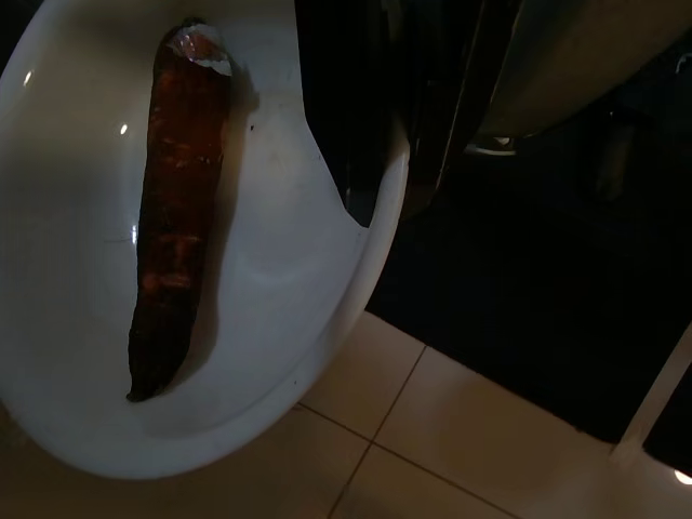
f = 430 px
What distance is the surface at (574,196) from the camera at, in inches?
Approx. 25.7in

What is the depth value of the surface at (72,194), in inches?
Approx. 6.1in

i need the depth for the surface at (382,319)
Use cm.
Approx. 69.4cm

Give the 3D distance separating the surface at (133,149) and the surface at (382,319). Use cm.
Approx. 56.7cm

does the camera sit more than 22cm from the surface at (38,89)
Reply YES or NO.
NO

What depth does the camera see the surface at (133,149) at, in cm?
Approx. 15.8cm

